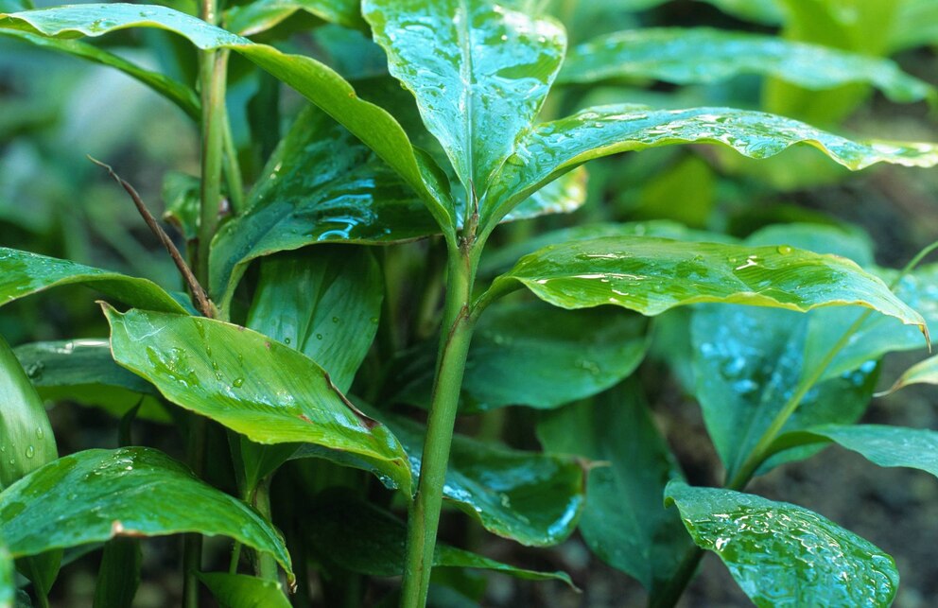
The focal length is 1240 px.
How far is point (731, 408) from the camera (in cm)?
65.6
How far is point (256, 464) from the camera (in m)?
0.505
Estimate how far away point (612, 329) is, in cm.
68.0
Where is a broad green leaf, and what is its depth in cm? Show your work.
Pixel: (694, 278)
Endpoints: (497, 278), (921, 320)
Span in the image = √((921 − 497)² + (320 − 278)²) = 426 px
Actual span ≈ 16.7 cm
Depth = focal length × actual span / span in the image = 1240 × 16.7 / 426 = 48.6 cm
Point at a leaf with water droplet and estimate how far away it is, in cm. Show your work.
Pixel: (731, 61)
Endpoints: (572, 50), (932, 87)
Span in the image = √((932 − 572)² + (87 − 50)²) = 362 px
Actual span ≈ 21.7 cm
Depth = focal length × actual span / span in the image = 1240 × 21.7 / 362 = 74.3 cm
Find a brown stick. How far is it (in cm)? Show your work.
Pixel: (165, 241)
Endpoints: (90, 156), (213, 317)
Span in the image = √((213 − 90)² + (317 − 156)²) = 203 px
Actual span ≈ 8.5 cm
Depth = focal length × actual span / span in the image = 1240 × 8.5 / 203 = 51.9 cm
